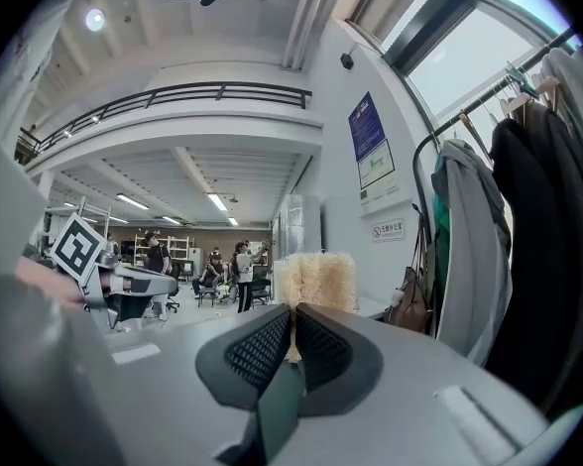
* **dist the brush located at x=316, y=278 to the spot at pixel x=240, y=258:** 2.69 m
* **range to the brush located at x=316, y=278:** 0.11 m
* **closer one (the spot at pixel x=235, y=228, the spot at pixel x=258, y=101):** The spot at pixel x=258, y=101
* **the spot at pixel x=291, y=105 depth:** 1.97 m
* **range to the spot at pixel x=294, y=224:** 1.46 m
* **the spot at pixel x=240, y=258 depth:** 2.60 m
